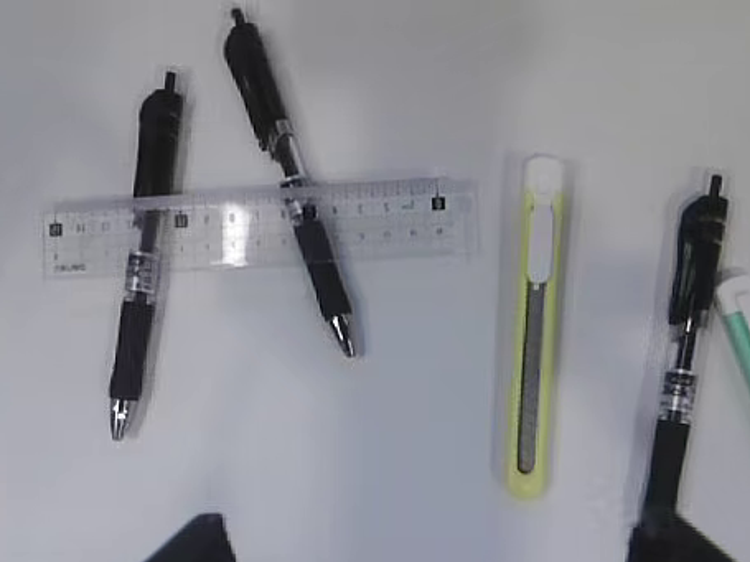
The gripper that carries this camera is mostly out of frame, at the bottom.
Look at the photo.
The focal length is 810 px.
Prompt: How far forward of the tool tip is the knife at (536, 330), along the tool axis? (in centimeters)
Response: Approx. 17.9 cm.

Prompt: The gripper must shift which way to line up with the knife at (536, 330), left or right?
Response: That's right.

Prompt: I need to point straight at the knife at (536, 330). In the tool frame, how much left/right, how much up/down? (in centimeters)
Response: The gripper should go 4.6 cm to the right and 4.0 cm down.

